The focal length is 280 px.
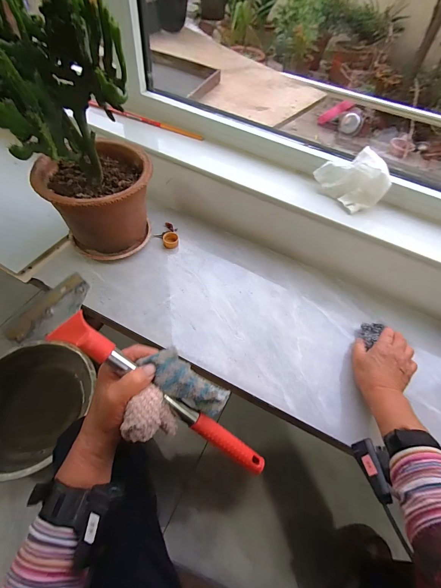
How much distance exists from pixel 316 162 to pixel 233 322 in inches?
14.57

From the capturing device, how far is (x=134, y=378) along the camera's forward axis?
12.41 inches

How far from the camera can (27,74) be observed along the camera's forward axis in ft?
1.141

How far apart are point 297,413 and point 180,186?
543 millimetres

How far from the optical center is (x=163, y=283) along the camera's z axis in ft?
1.901

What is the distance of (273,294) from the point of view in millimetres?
578

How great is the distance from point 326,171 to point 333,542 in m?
0.879

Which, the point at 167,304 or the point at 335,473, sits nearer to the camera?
the point at 167,304

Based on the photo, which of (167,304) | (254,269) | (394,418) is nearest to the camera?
(394,418)

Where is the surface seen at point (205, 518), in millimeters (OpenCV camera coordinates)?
(-39, 591, 743)

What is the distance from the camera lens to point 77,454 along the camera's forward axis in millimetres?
318

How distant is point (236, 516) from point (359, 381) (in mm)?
564

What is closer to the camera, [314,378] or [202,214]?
[314,378]

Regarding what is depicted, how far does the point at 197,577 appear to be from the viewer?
64.5 cm

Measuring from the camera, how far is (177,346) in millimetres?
500

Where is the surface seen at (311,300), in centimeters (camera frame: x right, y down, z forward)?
(18.8, 1.3, 58.1)

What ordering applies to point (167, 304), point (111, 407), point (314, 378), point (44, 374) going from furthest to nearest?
point (44, 374)
point (167, 304)
point (314, 378)
point (111, 407)

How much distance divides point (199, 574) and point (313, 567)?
10.93 inches

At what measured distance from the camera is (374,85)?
215.2 centimetres

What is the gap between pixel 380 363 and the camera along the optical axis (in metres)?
0.449

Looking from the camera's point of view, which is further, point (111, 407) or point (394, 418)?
point (394, 418)

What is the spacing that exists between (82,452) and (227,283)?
1.249 feet

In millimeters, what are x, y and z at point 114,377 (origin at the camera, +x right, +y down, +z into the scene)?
(-129, 101, 342)
